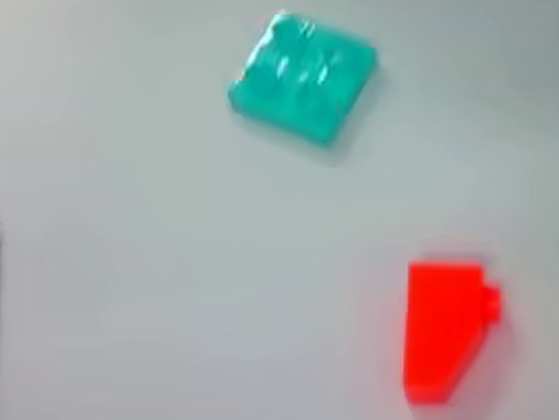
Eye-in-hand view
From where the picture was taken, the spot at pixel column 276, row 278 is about 0.334 metres away.
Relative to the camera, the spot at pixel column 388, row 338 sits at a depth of 0.321 metres.
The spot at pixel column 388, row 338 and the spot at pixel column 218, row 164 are 0.071 metres apart.
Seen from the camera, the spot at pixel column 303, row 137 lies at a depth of 0.347 metres.
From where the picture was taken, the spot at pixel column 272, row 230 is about 0.340 metres away.
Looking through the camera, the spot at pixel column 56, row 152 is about 0.362 metres away.
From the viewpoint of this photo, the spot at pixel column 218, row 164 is 0.351 metres away.
